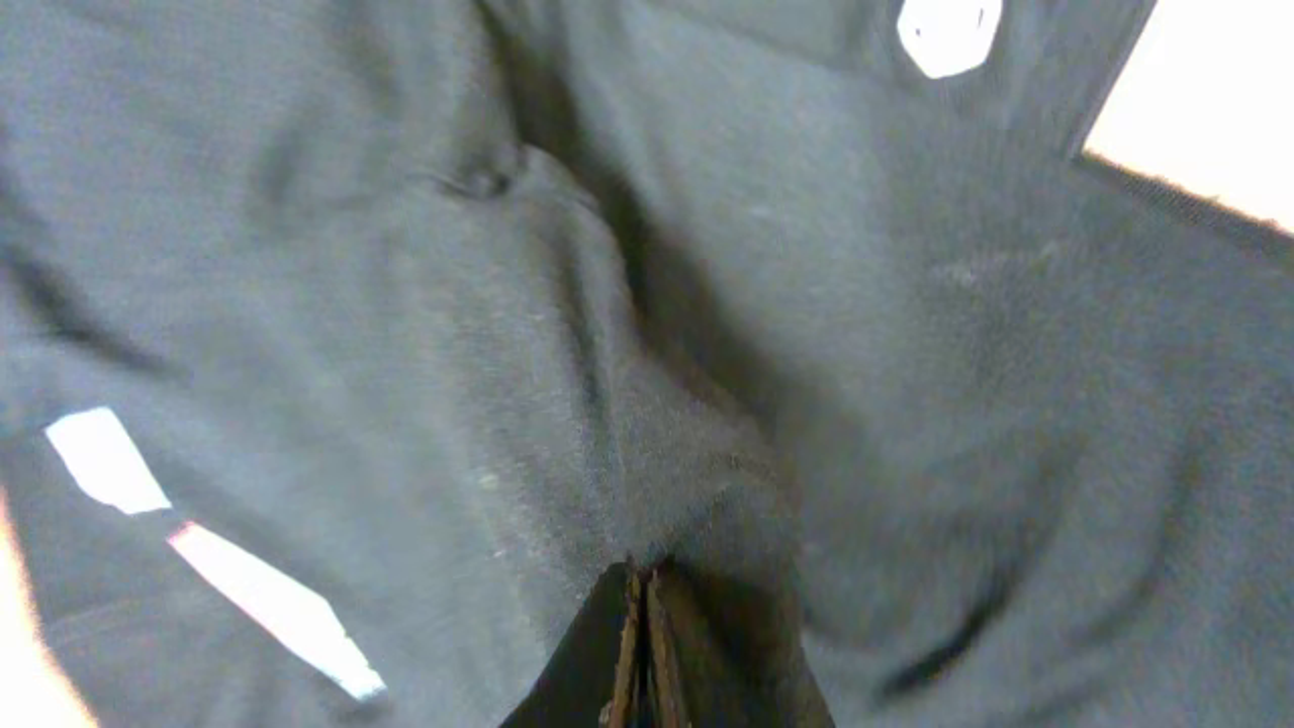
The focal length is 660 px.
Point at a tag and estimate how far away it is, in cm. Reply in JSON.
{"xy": [959, 43], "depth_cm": 13.9}
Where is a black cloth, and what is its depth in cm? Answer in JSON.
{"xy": [532, 290], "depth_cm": 15.9}
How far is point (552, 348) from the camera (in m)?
0.156
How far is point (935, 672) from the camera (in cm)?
14.6
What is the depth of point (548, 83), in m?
0.165
